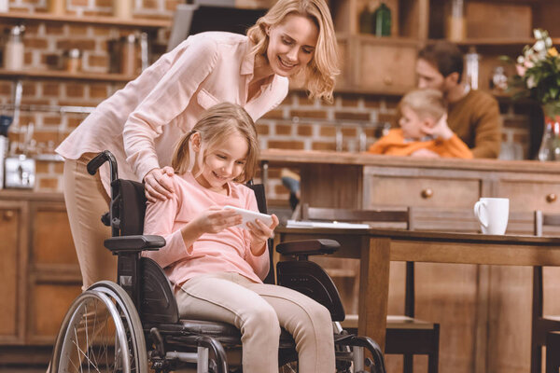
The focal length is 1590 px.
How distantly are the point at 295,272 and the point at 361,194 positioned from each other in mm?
2828

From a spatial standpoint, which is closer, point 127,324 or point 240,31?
point 127,324

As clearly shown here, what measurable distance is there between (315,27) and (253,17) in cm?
439

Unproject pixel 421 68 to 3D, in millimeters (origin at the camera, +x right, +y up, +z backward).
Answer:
(710, 593, -7988)

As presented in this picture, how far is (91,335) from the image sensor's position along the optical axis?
13.4ft

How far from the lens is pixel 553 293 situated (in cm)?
661

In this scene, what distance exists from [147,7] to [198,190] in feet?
17.0

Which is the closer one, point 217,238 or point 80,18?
point 217,238

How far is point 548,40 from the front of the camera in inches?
288

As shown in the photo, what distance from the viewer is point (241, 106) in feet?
13.1

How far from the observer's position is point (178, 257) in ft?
11.8

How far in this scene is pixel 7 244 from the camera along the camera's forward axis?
7569 mm

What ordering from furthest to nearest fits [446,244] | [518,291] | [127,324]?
[518,291]
[446,244]
[127,324]

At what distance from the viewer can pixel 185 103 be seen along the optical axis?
13.3 feet

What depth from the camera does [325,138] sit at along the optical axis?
9144 millimetres

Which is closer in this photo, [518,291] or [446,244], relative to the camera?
[446,244]

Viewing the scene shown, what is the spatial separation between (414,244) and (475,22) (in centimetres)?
543

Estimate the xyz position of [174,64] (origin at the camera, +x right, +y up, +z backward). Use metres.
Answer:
(-0.28, 0.32, -4.14)

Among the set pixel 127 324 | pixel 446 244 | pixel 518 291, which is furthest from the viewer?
pixel 518 291

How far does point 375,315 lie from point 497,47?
5.20 m

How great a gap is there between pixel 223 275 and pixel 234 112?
431mm

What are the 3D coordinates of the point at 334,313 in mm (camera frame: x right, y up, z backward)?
(128, -299, -3735)

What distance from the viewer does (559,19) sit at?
9413 millimetres
